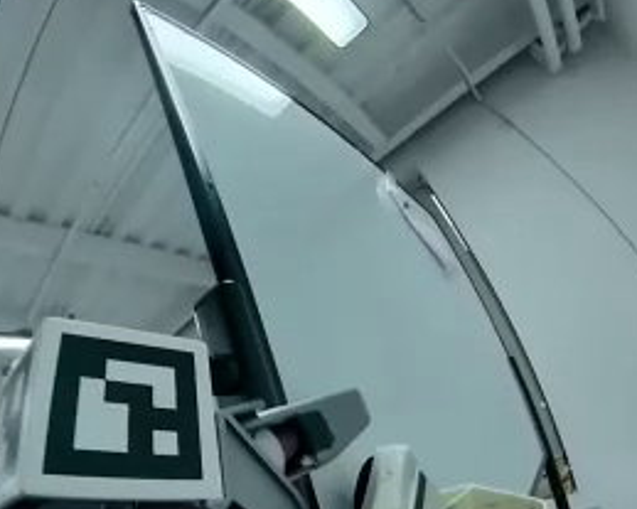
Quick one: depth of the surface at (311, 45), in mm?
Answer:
1837 millimeters
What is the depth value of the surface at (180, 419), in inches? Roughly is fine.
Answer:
4 inches
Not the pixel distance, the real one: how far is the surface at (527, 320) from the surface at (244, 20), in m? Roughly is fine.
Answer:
1.82 meters
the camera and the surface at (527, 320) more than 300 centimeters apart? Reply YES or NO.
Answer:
NO
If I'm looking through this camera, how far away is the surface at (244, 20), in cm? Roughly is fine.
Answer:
145 centimeters
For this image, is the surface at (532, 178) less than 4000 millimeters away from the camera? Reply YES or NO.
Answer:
YES
